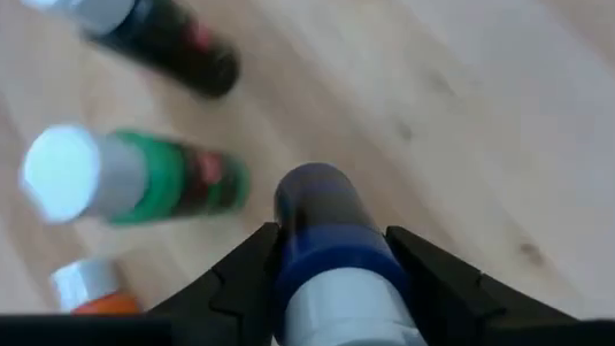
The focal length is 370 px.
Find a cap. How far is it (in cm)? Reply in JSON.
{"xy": [84, 175], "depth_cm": 10.4}
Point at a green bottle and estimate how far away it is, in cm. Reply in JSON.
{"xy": [128, 176], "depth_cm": 11.5}
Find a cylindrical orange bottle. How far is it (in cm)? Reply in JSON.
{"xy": [86, 283], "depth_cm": 19.1}
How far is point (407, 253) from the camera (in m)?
0.086
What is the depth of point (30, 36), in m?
0.243
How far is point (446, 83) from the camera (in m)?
0.173
